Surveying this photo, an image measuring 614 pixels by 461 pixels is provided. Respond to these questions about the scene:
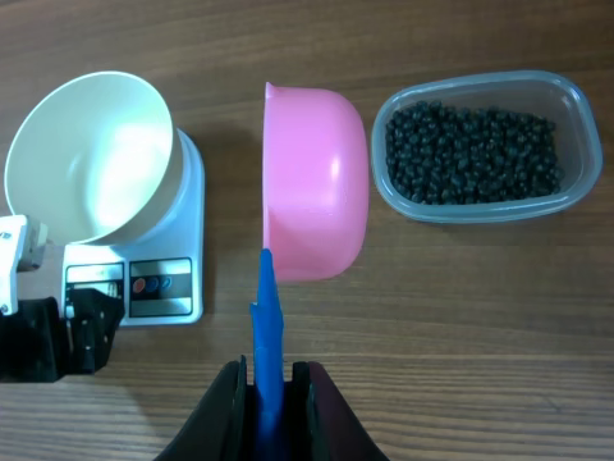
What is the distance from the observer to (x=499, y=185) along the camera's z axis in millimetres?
354

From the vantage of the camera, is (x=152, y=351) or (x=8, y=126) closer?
(x=152, y=351)

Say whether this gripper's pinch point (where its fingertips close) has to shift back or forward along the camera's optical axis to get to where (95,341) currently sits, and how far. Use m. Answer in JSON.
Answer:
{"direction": "forward", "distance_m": 0.220}

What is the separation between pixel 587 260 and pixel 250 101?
0.358 meters

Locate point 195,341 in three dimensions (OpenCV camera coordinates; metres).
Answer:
(-0.109, 0.107, 0.393)

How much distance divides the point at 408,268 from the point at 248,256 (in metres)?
0.152

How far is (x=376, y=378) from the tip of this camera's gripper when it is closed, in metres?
0.290

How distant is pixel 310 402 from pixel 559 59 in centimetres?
46.9

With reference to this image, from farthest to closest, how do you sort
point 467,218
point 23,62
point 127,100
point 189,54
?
point 23,62 > point 189,54 > point 127,100 > point 467,218

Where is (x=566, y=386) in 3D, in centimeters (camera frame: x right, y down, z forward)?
(20.3, 12.3, 34.1)

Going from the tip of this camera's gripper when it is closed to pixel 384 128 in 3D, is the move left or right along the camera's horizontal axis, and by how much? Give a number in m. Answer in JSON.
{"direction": "right", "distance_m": 0.071}

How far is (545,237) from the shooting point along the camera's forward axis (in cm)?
37.5

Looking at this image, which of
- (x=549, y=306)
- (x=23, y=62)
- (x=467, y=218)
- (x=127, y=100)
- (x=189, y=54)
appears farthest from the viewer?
(x=23, y=62)

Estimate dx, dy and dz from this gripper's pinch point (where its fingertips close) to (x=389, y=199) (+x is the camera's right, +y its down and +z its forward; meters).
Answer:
(0.072, -0.059, 0.237)

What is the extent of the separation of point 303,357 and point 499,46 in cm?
36.7

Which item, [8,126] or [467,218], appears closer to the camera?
[467,218]

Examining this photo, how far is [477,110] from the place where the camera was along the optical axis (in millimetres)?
369

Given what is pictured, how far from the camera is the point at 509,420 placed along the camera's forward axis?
339mm

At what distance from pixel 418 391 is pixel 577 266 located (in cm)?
17.0

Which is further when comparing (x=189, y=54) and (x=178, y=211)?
(x=189, y=54)

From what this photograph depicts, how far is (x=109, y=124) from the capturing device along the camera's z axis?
41.3 cm

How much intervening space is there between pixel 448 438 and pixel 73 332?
312 mm

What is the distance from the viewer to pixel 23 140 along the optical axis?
1.210 feet

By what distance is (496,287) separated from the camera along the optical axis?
0.369 meters

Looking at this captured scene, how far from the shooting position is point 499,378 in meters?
0.349

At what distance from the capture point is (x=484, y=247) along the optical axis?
1.248 ft

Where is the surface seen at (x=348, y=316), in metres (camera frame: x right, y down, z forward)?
(0.037, 0.078, 0.380)
